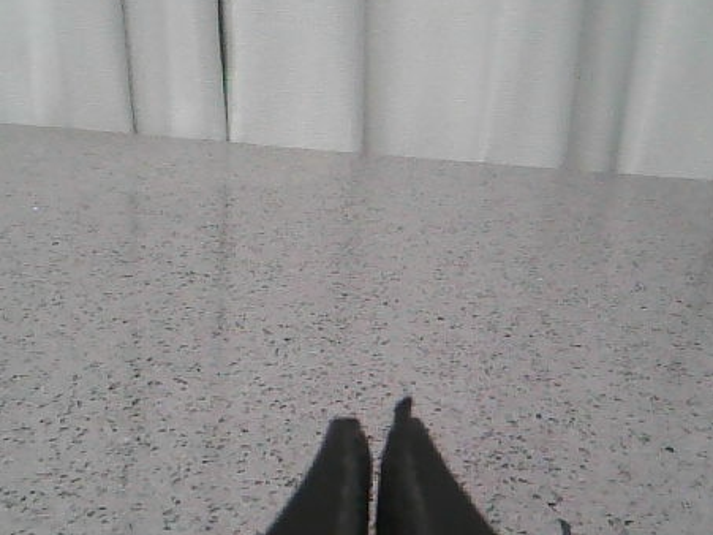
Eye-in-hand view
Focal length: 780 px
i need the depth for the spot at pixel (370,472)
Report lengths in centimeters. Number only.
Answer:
9.7
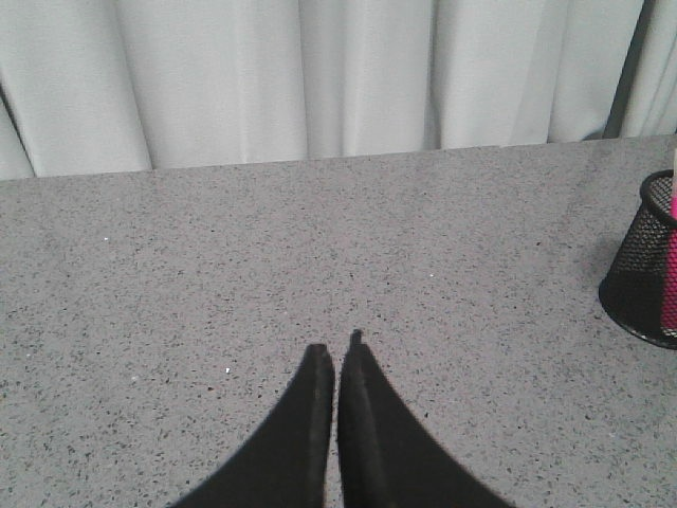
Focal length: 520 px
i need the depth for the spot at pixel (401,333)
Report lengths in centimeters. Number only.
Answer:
36.1
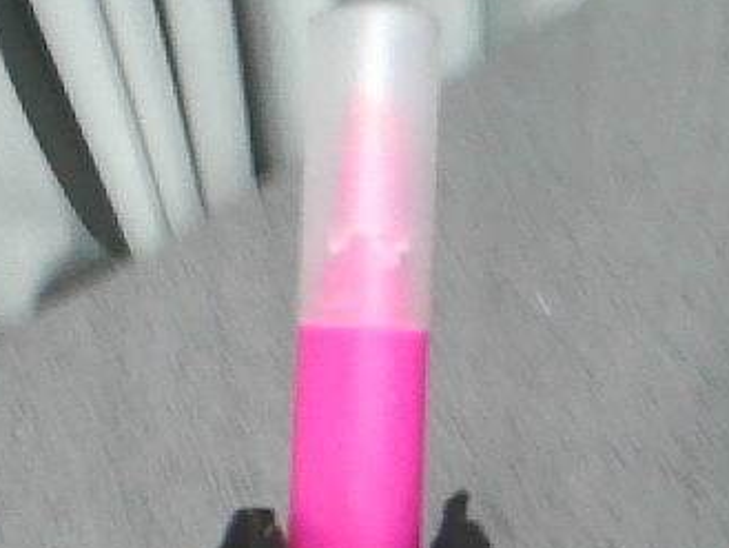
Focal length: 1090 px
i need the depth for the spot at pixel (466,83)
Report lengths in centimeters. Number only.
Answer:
59.9
